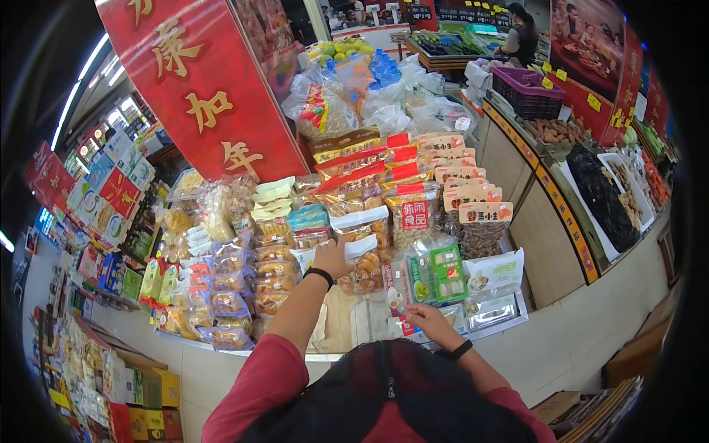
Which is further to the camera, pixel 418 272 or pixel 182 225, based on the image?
pixel 182 225

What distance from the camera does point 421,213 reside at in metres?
0.69

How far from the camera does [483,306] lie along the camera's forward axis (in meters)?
0.54

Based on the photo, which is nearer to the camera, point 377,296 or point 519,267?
point 519,267

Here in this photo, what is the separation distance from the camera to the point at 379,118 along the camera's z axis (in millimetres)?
872

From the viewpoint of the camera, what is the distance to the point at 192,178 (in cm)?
100.5

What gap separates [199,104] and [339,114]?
53.4 centimetres

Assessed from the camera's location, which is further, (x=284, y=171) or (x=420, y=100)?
(x=420, y=100)

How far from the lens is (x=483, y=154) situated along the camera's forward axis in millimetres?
1513

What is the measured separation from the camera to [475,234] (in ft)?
1.97

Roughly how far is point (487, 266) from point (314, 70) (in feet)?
3.92

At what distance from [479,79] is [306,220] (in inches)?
62.43

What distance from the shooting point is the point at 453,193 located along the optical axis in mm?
637

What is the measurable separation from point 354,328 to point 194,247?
736 mm

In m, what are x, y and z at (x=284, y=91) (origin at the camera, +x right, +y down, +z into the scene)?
(-0.206, -0.457, 0.714)

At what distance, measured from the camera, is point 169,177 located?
2.43 m

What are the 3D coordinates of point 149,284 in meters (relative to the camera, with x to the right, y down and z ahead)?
(-0.867, 0.301, 0.719)

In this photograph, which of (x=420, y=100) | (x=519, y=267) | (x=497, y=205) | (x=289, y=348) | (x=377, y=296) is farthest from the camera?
(x=420, y=100)

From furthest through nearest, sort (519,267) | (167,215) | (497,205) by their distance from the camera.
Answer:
(167,215) > (497,205) > (519,267)

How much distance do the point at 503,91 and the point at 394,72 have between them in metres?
0.74

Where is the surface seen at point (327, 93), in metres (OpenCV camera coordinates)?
(-0.060, -0.517, 0.842)

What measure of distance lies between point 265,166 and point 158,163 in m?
2.54

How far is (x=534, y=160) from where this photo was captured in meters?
0.87
